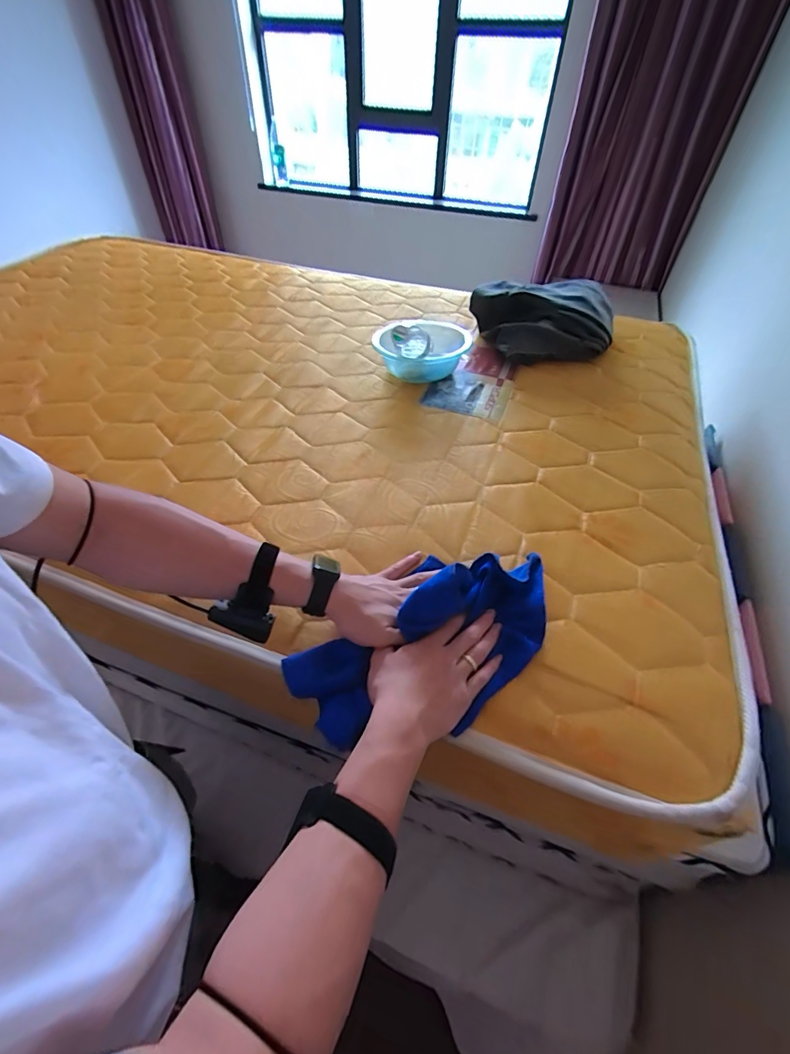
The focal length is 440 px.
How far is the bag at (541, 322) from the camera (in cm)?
97.5
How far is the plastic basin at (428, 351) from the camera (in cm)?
93.9
